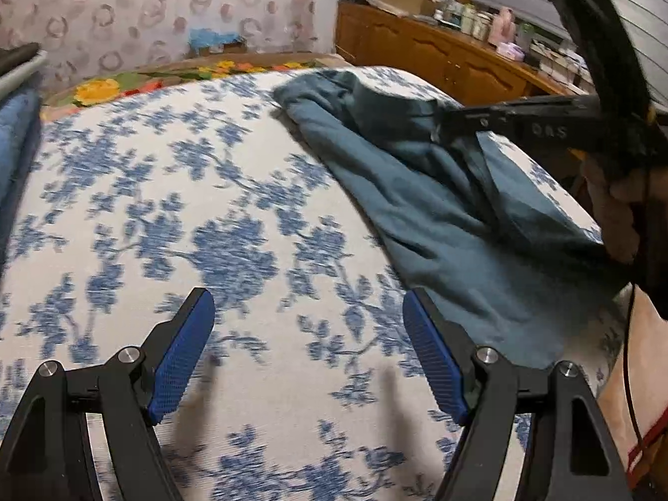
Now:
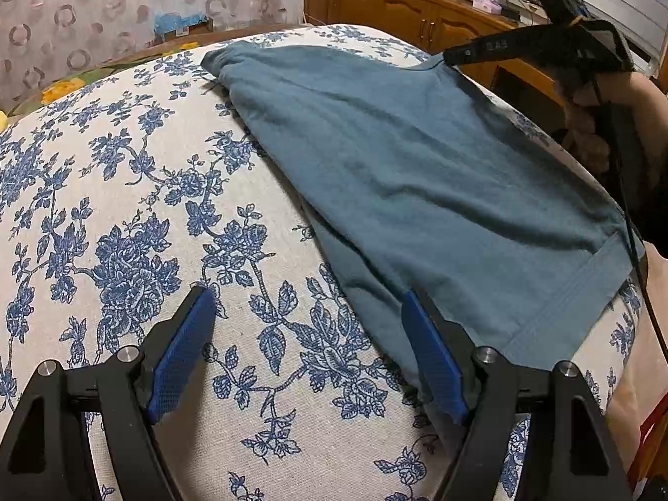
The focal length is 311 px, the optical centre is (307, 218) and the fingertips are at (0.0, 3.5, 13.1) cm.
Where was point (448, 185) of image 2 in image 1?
[479, 221]
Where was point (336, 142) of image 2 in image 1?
[396, 175]
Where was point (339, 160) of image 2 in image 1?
[399, 190]
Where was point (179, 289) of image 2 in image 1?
[275, 276]
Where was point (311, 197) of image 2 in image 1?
[375, 218]
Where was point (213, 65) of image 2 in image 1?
[284, 96]
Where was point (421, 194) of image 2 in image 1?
[458, 226]
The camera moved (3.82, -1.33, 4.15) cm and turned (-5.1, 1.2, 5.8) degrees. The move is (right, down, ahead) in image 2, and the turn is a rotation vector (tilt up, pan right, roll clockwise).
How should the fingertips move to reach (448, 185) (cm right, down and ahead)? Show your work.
Same point in image 1: (479, 221)
Lens distortion: too large to triangulate
Estimated depth ≈ 16.1 cm
Right of the camera ≈ 7.9 cm
Down from the camera ≈ -1.8 cm
From the fingertips = (right, down, depth) - fingertips = (7.9, -1.8, 16.1) - (0.0, 3.5, 13.1) = (7.9, -5.3, 3.0) cm
Would the fingertips close on that exact spot? no
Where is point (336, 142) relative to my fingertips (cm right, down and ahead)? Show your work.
Same point in image 1: (396, 175)
Lens distortion: too large to triangulate
Estimated depth ≈ 17.6 cm
Right of the camera = (x - centre x) * depth / focal length = (336 - 307) * 17.6 / 311 = 1.6 cm
Down from the camera = (y - centre y) * depth / focal length = (142 - 218) * 17.6 / 311 = -4.3 cm
From the fingertips = (right, down, depth) - fingertips = (1.6, -4.3, 17.6) - (0.0, 3.5, 13.1) = (1.6, -7.8, 4.5) cm
Would the fingertips close on that exact spot? no
